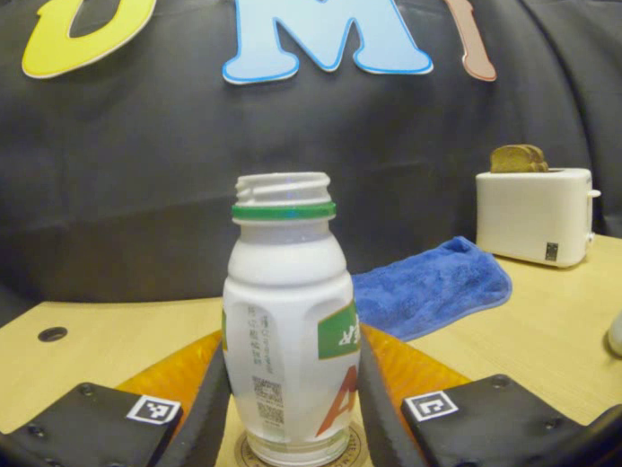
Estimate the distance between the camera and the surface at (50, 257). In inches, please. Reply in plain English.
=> It's 14.8 in away.
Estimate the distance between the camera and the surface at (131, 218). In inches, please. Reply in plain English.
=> It's 15.7 in away.
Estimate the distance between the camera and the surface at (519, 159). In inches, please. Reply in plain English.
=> It's 16.3 in away.
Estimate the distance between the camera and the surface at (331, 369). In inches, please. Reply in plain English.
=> It's 3.9 in away.
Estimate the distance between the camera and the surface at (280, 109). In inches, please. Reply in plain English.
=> It's 16.1 in away.
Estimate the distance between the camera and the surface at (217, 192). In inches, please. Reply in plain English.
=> It's 16.6 in away.
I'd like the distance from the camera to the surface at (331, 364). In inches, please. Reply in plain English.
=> It's about 3.9 in away.
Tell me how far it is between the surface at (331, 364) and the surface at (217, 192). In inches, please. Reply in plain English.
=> Somewhere around 14.8 in.
